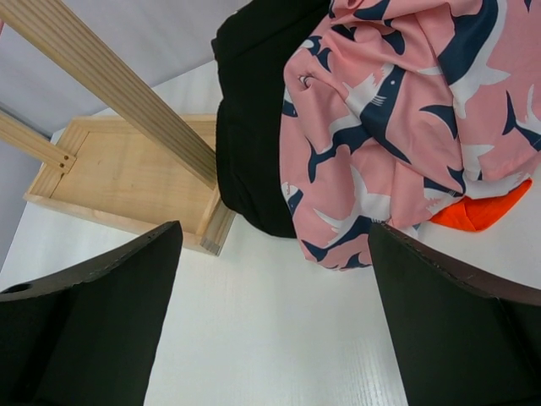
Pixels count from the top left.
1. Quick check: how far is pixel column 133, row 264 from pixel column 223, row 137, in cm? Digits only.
37.8
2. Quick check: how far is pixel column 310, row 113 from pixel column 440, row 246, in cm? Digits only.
23.0
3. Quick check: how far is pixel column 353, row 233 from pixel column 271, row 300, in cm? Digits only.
16.9
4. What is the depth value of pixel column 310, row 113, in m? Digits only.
0.306
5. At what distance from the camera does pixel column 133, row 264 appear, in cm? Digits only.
10.0
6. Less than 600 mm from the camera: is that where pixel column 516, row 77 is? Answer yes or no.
Yes
